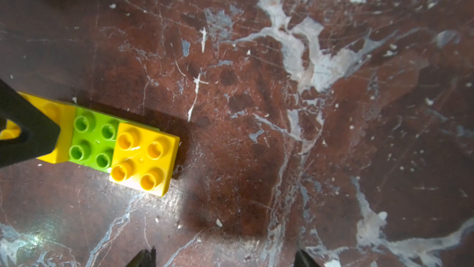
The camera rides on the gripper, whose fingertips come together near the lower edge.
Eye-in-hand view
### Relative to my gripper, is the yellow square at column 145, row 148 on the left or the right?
Easy: left.

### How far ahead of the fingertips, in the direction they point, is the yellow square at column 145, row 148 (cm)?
Estimated 2.8 cm.

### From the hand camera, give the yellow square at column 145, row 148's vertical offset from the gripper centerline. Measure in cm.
Nudge it 4.2 cm up.

